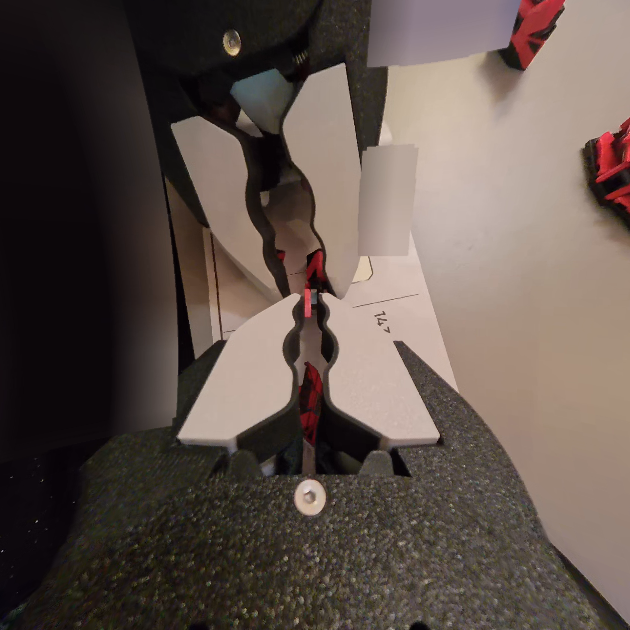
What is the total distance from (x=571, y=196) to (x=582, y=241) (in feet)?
0.093

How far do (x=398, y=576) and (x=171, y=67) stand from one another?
5.84 inches

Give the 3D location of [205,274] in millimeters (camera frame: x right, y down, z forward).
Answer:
(-68, -25, 164)

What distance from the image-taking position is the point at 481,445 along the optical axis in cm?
6.3

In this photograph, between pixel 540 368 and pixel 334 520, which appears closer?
pixel 334 520

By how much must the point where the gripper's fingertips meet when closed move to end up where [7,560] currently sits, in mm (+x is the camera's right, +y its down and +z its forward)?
(-194, 165, 23)

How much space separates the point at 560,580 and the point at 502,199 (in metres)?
0.172

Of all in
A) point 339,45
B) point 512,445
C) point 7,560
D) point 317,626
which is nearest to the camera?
point 317,626

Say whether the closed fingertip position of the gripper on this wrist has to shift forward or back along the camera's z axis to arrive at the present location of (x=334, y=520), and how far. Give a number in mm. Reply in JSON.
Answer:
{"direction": "back", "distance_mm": 97}

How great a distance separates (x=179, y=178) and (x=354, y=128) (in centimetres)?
7.4

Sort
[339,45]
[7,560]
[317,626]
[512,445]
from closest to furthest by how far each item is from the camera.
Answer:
[317,626] → [339,45] → [512,445] → [7,560]

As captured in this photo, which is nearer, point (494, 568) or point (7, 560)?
point (494, 568)

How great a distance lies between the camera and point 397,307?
148 mm

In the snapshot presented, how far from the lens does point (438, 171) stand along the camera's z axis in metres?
0.163

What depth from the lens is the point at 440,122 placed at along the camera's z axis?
0.560ft

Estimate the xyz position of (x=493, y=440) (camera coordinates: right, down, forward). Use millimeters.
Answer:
(43, 30, 64)

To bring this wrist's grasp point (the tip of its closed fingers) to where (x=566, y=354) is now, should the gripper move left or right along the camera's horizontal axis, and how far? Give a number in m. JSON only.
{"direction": "right", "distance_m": 0.129}

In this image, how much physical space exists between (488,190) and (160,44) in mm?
170

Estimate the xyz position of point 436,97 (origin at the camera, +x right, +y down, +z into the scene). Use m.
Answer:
(0.081, -0.144, 0.175)

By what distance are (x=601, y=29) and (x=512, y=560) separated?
0.303 meters

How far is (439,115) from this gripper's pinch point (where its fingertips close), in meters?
0.149

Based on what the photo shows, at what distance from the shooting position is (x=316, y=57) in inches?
3.45

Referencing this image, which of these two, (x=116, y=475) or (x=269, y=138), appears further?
(x=269, y=138)

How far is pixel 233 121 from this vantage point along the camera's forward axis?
0.119 metres

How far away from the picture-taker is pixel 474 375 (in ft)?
0.447

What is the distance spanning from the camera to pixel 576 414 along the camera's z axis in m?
0.127

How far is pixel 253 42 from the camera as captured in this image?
0.085m
